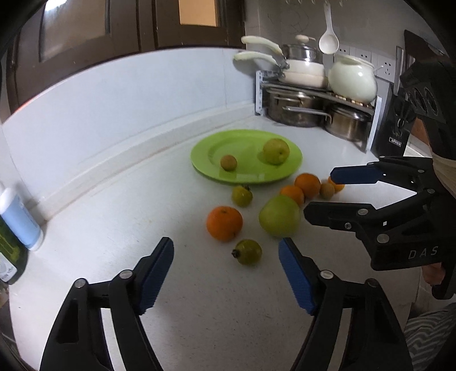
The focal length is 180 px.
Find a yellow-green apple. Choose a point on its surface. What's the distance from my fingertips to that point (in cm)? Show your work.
Where the fingertips would meet: pixel (225, 239), depth ≈ 13.1 cm
Yellow-green apple: pixel (276, 151), depth ≈ 29.0 cm
Ahead = object depth - fingertip depth = 29.0 - 13.1 = 15.9 cm
Right of the fingertips ≈ 8.7 cm
Down from the fingertips ≈ -10.8 cm
Total distance = sqrt(ahead^2 + right^2 + down^2) = sqrt(15.9^2 + 8.7^2 + (-10.8)^2) = 21.1 cm
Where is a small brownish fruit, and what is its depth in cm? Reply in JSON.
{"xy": [228, 163], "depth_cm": 29.3}
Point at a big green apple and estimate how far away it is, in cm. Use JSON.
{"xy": [280, 216], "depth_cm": 17.8}
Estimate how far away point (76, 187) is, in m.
0.270
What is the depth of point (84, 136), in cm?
25.4
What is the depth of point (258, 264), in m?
0.177
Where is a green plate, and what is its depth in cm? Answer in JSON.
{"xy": [225, 143], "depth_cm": 38.8}
